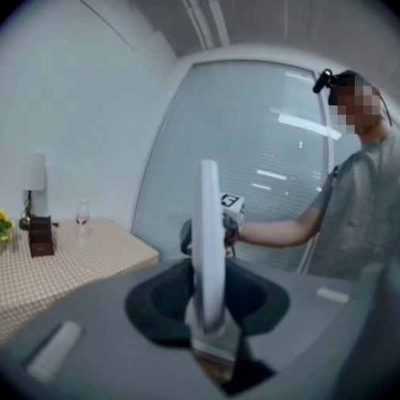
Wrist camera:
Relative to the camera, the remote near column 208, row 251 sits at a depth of 8.3 centimeters.
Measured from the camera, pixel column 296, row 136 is 48.9 centimeters away.
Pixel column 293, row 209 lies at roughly 48.4 centimeters from the camera.
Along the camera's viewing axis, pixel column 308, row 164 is 46.6 centimeters out.
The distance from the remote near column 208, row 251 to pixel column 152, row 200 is 72.9 centimeters.
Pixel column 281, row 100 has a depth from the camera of 51.6 centimeters.
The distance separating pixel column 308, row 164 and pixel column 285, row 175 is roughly 15.6 centimeters.
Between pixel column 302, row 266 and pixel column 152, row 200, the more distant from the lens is pixel column 152, row 200.
